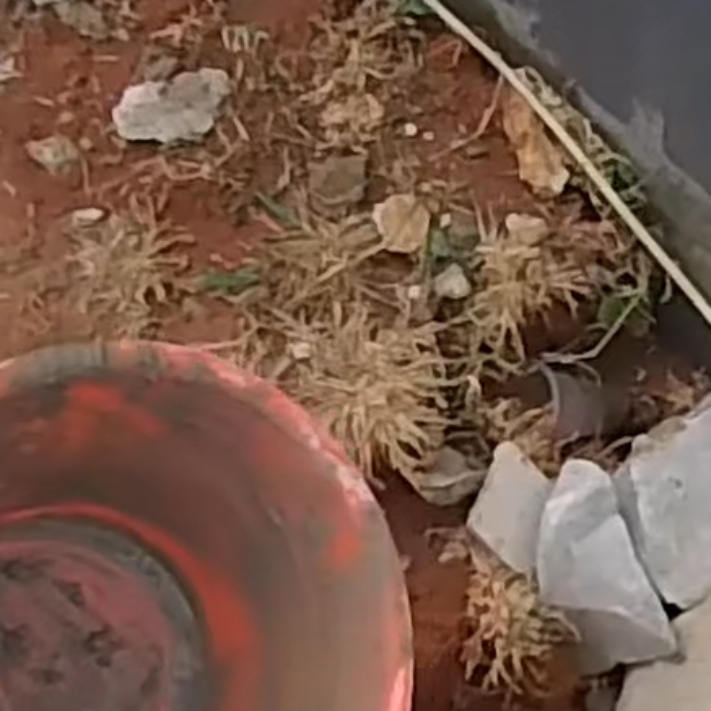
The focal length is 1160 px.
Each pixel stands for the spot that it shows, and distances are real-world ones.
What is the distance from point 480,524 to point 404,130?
1.056 ft

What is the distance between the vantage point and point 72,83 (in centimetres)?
100.9

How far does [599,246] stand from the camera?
2.960ft

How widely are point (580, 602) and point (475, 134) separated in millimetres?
374

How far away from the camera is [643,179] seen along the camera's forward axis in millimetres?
879

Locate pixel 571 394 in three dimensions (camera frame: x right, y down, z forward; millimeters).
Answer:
(173, 31, 925)

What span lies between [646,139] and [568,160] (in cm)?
7.8

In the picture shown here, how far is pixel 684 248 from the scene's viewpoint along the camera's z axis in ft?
2.891

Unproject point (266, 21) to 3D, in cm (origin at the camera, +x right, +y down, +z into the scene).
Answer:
(-7.9, -29.4, 101.4)

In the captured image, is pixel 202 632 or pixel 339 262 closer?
pixel 202 632

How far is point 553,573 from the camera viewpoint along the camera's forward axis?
0.820 meters

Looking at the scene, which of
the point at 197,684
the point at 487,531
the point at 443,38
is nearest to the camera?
the point at 197,684

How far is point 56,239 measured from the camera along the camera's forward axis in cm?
93.9

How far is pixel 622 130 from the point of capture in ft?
2.847

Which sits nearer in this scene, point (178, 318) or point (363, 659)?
point (363, 659)

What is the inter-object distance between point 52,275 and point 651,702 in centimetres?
54.3

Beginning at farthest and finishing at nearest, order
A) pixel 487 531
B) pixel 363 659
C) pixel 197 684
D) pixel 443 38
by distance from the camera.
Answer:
pixel 443 38, pixel 487 531, pixel 197 684, pixel 363 659

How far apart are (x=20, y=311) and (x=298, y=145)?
25.4cm

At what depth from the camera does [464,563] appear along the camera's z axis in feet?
2.865

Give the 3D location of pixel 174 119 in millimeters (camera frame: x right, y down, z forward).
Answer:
(-150, -197, 971)

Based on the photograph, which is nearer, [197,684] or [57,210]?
[197,684]

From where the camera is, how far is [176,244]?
0.929 metres

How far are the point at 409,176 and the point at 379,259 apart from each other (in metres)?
0.077
